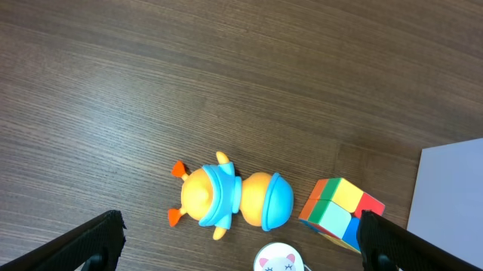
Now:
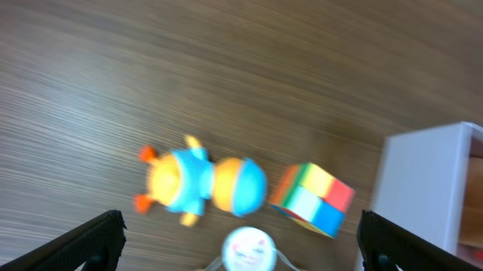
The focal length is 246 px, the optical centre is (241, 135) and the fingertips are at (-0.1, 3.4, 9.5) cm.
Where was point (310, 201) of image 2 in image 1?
[339, 215]
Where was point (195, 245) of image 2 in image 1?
[224, 259]
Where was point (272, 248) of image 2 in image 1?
[302, 263]
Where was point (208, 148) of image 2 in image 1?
[236, 163]
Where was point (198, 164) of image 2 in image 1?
[227, 179]
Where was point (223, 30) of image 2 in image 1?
[247, 48]
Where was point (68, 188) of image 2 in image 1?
[107, 202]
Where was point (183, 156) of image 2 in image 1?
[213, 172]
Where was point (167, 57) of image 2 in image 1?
[195, 76]
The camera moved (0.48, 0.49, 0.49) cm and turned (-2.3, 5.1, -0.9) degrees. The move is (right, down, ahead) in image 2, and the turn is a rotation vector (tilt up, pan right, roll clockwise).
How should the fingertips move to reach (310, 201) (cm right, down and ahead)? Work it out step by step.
Same point in image 1: (339, 215)
Lens distortion: small
With the camera's turn undone = (339, 215) rotated by (2.3, -5.1, 0.9) degrees = (312, 203)
Disparity in x = 312 - 310 = 2 px, too small to triangulate
Depth by eye: about 22.2 cm
Right of the camera = (x - centre x) * depth / focal length = (310 - 241) * 22.2 / 246 = 6.2 cm
Down from the camera = (y - centre y) * depth / focal length = (201 - 135) * 22.2 / 246 = 6.0 cm
Offset = (right, down, depth) - fingertips = (6.2, 6.0, 22.2) - (-0.1, 3.4, 9.5) = (6.3, 2.6, 12.7) cm
Between the fingers? no
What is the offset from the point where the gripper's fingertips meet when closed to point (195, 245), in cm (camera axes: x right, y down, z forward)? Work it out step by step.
Same point in image 1: (224, 259)
Lens distortion: small
With the camera's turn undone = (224, 259) rotated by (2.3, -5.1, 0.9) degrees = (200, 248)
Disparity in x = 200 - 195 = 5 px, too small to triangulate
Depth by eye: about 24.0 cm
Right of the camera = (x - centre x) * depth / focal length = (195 - 241) * 24.0 / 246 = -4.5 cm
Down from the camera = (y - centre y) * depth / focal length = (245 - 135) * 24.0 / 246 = 10.7 cm
Offset = (right, down, depth) - fingertips = (-4.5, 10.7, 24.0) - (-0.1, 3.4, 9.5) = (-4.4, 7.3, 14.5) cm
Between the fingers? no
